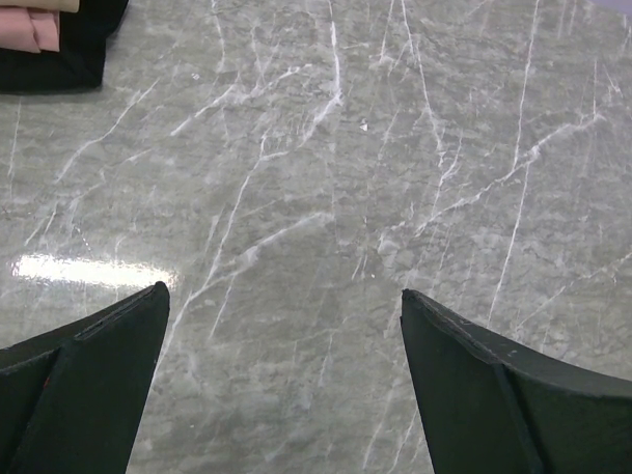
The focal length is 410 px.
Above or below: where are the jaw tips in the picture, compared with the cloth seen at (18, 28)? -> The jaw tips appear below the cloth seen at (18, 28) in the picture.
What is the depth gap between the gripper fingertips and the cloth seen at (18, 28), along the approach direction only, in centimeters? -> I'd say 22.5 cm.
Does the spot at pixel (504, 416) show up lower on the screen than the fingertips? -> Yes.
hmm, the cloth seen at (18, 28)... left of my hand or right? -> left
